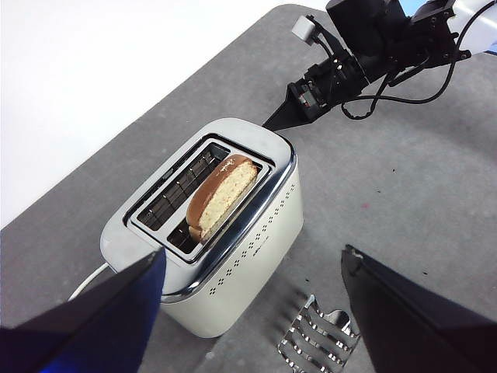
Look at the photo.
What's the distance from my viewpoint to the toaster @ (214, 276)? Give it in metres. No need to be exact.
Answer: ~0.38 m
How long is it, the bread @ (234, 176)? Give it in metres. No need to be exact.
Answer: ~0.11 m
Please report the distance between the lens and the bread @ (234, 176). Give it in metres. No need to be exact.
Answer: ~0.39 m
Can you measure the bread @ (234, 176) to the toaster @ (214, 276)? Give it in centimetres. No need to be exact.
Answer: ~11 cm
